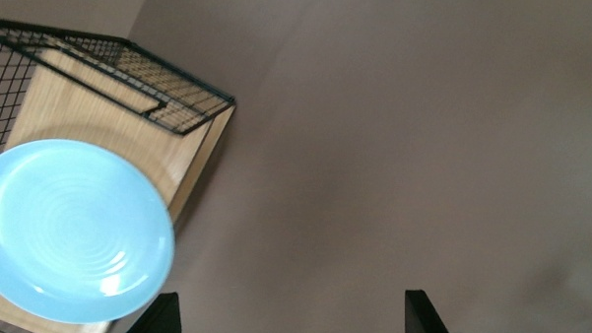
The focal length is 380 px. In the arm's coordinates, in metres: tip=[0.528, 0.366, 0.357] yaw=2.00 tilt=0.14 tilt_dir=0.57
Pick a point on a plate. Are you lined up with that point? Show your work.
Plate: at (89, 240)
Where the gripper would land: (301, 134)
Offset right in the image ≈ -0.201 m
Offset up in the image ≈ -0.067 m
Image right, in the arm's axes = (cos(yaw), sin(yaw)) = (cos(2.00), sin(2.00)) = (-0.416, 0.909)
Image up, in the arm's axes = (-sin(yaw), cos(yaw)) = (-0.909, -0.416)
Move = offset right × image right + offset up × image up = -0.201 × (-0.416, 0.909) + (-0.067) × (-0.909, -0.416) = (0.145, -0.155) m
New position = tip + move = (0.528, 0.366) + (0.145, -0.155) = (0.673, 0.211) m
Distance to move = √(0.145² + (-0.155)²) = 0.212 m
Lined up (within 0.02 m)? 0.212 ≥ 0.02, so no
